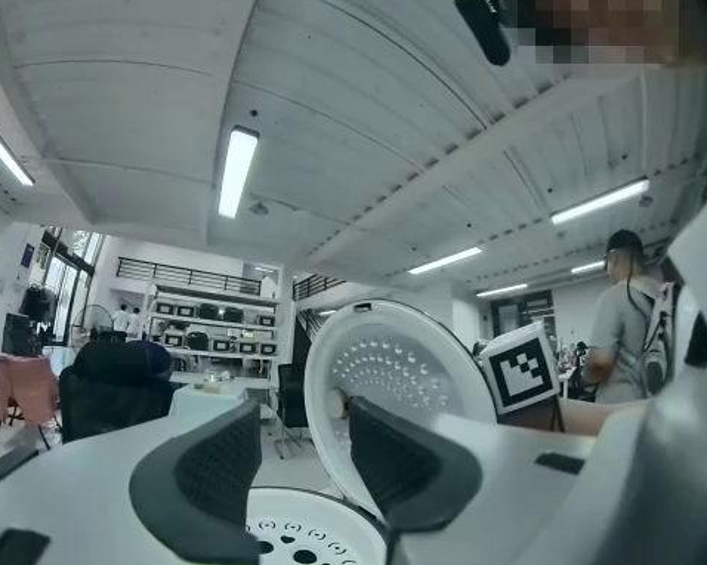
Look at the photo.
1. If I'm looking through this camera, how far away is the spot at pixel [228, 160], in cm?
around 138.1 cm
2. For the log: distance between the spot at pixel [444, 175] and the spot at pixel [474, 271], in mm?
around 3323 mm
